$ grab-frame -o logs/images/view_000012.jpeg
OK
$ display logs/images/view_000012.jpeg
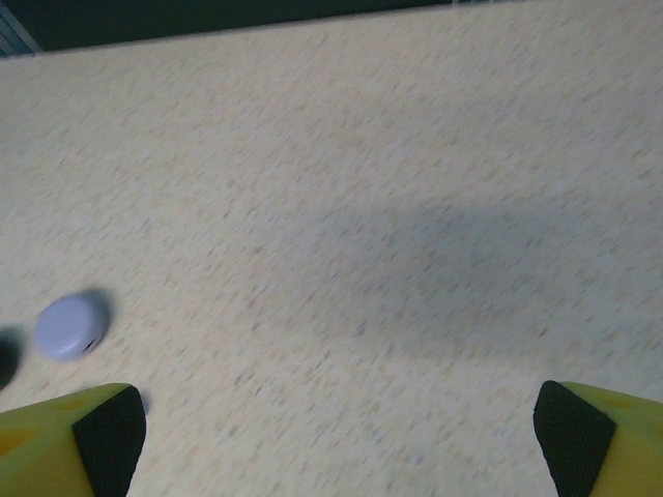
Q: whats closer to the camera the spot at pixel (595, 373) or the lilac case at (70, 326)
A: the spot at pixel (595, 373)
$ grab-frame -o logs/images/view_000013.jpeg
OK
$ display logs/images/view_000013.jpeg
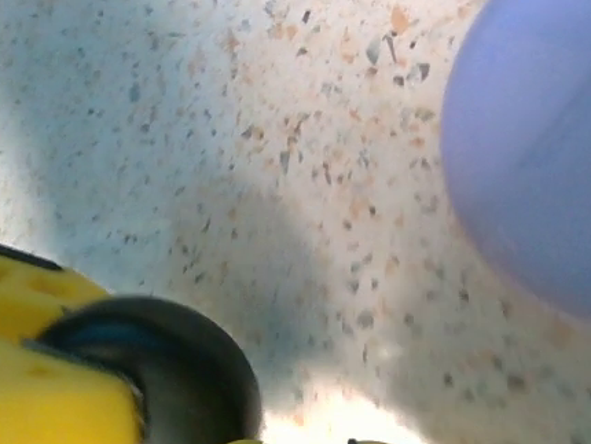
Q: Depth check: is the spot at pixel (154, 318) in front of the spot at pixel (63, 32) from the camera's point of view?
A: yes
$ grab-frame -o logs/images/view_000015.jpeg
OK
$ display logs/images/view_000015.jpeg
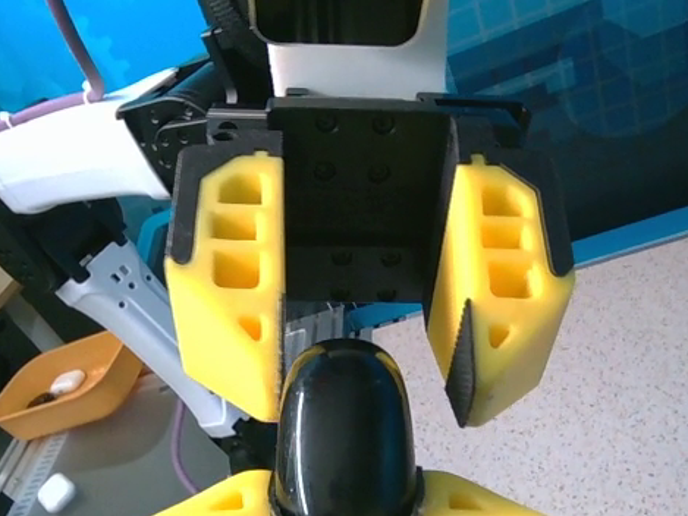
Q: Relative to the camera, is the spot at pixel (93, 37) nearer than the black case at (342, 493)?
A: no
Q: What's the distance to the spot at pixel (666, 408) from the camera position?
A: around 53.5 centimeters
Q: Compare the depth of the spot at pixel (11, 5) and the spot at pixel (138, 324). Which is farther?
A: the spot at pixel (11, 5)
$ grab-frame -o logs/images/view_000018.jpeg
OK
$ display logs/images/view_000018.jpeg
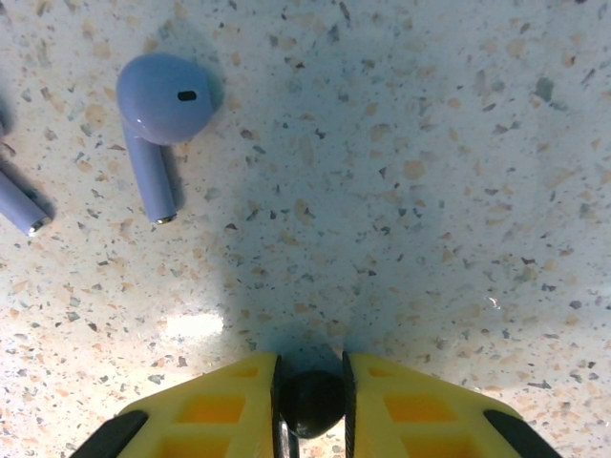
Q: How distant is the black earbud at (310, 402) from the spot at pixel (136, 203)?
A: around 6.0 centimeters
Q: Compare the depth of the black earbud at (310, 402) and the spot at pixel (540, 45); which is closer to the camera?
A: the spot at pixel (540, 45)
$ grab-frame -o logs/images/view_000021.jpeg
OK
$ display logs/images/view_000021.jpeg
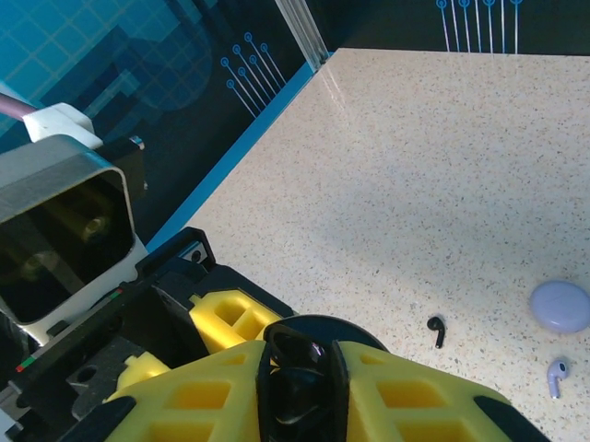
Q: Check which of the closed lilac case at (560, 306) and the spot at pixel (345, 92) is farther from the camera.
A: the spot at pixel (345, 92)
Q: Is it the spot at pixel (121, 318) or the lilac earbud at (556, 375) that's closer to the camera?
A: the spot at pixel (121, 318)
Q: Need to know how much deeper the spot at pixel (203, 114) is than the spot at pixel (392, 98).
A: around 11.1 centimeters
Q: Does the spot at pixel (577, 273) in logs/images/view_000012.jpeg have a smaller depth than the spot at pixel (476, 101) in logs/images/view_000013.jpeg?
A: no
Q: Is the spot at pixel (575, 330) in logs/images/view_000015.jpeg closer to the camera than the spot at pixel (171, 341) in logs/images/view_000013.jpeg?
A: no
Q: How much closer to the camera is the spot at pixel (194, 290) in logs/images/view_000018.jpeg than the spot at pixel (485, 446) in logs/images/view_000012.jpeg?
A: 13.7 centimeters
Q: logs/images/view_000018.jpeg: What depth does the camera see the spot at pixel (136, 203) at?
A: around 8.2 centimeters
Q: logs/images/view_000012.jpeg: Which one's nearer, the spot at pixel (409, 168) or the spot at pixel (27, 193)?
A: the spot at pixel (409, 168)
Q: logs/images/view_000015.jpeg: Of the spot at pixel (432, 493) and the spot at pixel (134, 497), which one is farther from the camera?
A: the spot at pixel (134, 497)
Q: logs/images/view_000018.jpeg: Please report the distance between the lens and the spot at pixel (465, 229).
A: around 7.8 centimeters
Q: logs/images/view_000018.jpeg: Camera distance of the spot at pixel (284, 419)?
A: around 8.9 centimeters
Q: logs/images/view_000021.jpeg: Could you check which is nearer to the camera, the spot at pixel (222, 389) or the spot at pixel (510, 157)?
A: the spot at pixel (222, 389)
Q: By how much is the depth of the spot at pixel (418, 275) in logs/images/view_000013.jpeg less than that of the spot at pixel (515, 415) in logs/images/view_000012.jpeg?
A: 13.7 centimeters
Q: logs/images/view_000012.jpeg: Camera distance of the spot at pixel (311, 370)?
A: around 26.2 centimeters
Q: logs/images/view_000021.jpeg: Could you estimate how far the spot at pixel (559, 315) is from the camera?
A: around 32.5 centimeters
